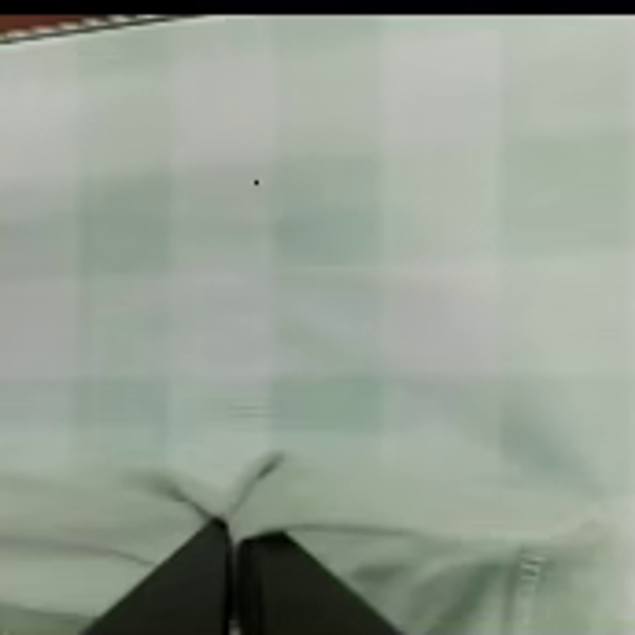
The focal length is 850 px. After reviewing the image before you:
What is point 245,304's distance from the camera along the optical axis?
31.1cm

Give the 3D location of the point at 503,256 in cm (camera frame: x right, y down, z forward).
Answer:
(6.3, -2.0, 29.7)

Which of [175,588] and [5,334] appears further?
[5,334]

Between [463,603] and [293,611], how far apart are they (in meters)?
0.15

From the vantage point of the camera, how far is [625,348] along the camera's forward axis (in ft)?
0.94

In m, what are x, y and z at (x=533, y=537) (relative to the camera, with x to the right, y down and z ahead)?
(0.069, 0.071, 0.278)

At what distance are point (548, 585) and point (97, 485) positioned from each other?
0.534ft

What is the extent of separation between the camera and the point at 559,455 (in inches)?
11.30

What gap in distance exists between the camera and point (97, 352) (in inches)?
12.59

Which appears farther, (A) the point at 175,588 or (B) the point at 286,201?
(B) the point at 286,201

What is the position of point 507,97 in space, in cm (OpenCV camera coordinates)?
(6.4, -7.5, 30.3)

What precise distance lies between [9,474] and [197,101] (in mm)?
163

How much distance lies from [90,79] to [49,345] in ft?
0.35

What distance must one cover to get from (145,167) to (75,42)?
0.205 ft

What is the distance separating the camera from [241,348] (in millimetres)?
309

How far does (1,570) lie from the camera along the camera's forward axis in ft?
1.02

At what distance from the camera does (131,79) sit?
0.33 meters

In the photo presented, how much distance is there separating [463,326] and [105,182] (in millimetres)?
147

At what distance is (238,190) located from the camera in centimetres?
31.8

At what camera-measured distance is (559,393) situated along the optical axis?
28.7cm

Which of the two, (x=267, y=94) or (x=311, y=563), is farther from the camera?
(x=267, y=94)
